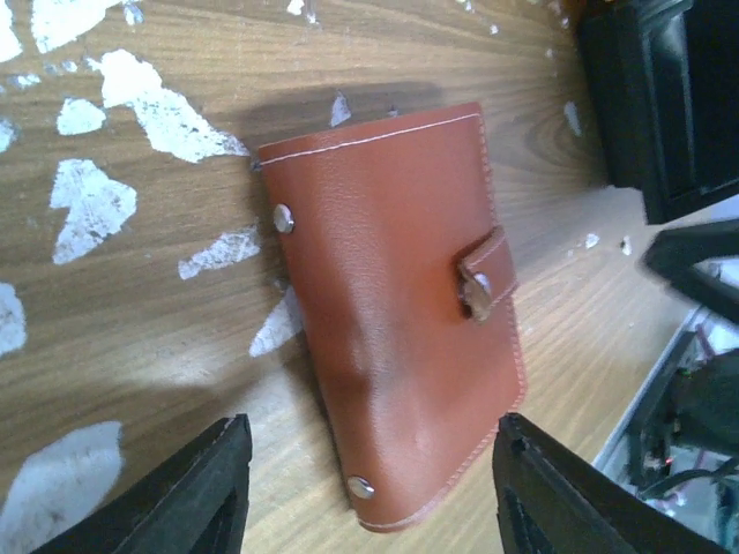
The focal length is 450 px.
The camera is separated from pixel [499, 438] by 0.098 m.
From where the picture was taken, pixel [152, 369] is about 0.089 m away.
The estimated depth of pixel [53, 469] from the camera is 0.078 m.
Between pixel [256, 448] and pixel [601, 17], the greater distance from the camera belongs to pixel [601, 17].
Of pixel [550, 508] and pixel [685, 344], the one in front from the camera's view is pixel [550, 508].
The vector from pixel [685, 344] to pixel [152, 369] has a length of 0.494 m.
